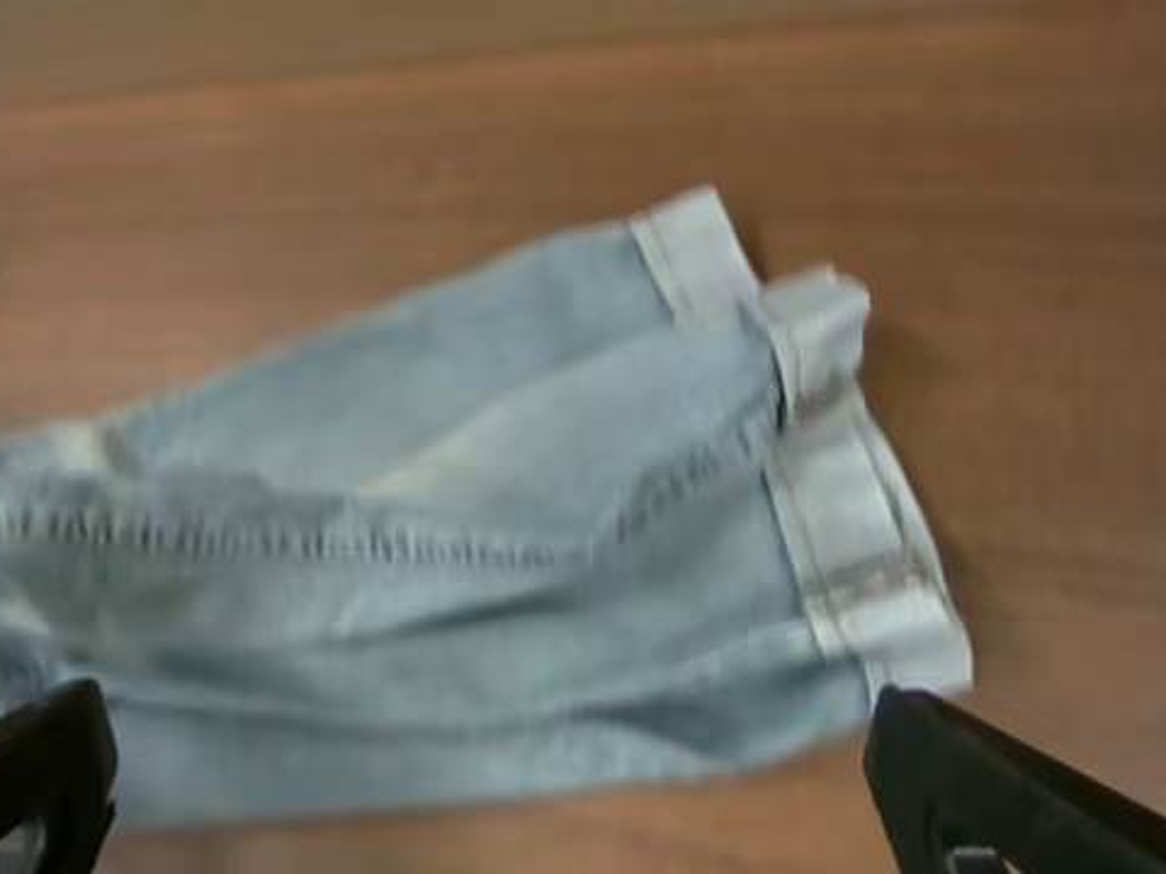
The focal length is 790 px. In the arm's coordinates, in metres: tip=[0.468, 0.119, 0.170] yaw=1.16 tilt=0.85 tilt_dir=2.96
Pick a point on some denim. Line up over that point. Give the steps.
Denim: at (496, 557)
Where the gripper would land: (648, 745)
Error right in the image ≈ -0.046 m
Error up in the image ≈ 0.060 m
Image right, in the arm's axes = (cos(yaw), sin(yaw)) = (cos(1.16), sin(1.16)) = (0.399, 0.917)
Image up, in the arm's axes = (-sin(yaw), cos(yaw)) = (-0.917, 0.399)
Move = error right × image right + error up × image up = -0.046 × (0.399, 0.917) + 0.060 × (-0.917, 0.399) = (-0.073, -0.018) m
Goal = tip + move = (0.468, 0.119) + (-0.073, -0.018) = (0.395, 0.101) m
Distance to move = √((-0.073)² + (-0.018)²) = 0.075 m
Lined up already (within 0.02 m)? 0.075 ≥ 0.02, so no
